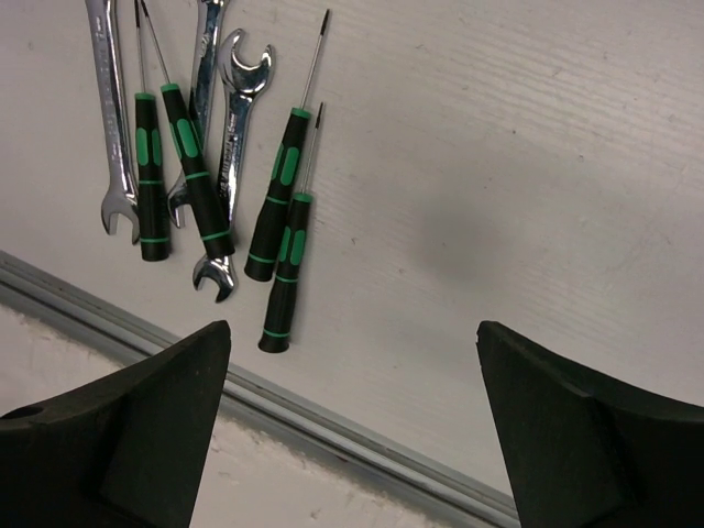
What's the depth to the metal rail at x=329, y=418?
28.2 cm
What's the depth to the spot at pixel x=350, y=348?
26.4 cm
What's the depth to the spot at pixel x=311, y=162?
23.7 cm
What's the depth to the spot at pixel x=450, y=348?
24.9 cm
